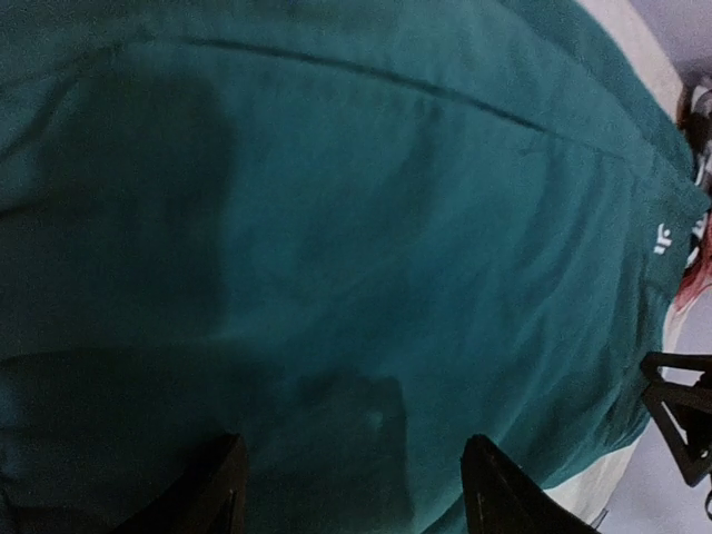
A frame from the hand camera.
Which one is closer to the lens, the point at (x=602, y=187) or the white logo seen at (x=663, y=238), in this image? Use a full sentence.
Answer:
Looking at the point at (x=602, y=187) and the white logo seen at (x=663, y=238), the camera sits closer to the point at (x=602, y=187).
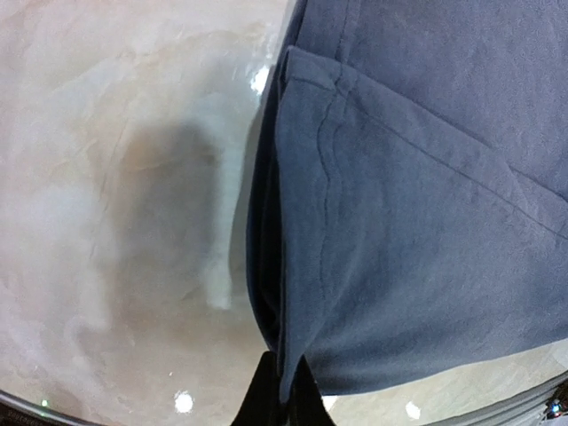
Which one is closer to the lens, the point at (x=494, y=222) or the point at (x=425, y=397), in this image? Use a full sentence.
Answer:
Looking at the point at (x=494, y=222) and the point at (x=425, y=397), the camera sits closer to the point at (x=494, y=222).
